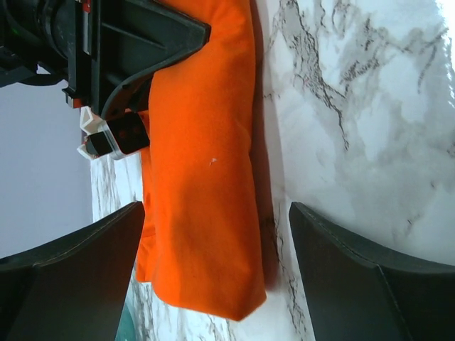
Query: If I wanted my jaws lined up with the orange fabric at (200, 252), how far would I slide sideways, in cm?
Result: Left by 1.0 cm
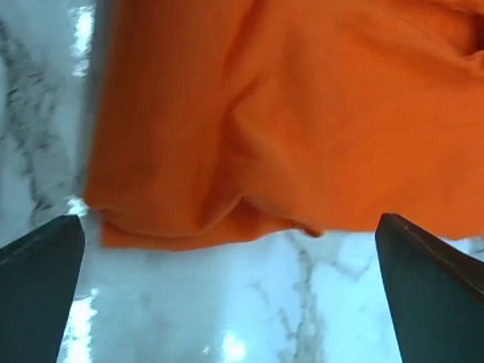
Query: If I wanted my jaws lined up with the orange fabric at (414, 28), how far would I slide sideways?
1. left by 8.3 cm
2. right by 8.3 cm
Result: 2
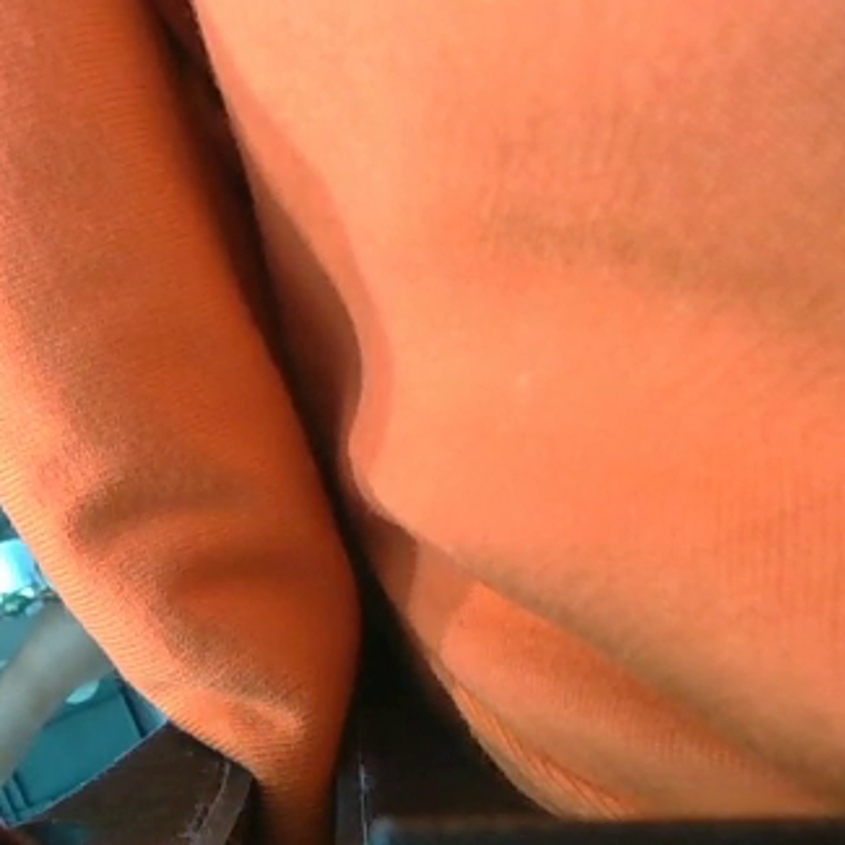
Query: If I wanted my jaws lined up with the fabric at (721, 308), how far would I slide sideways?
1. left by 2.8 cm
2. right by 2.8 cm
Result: 2
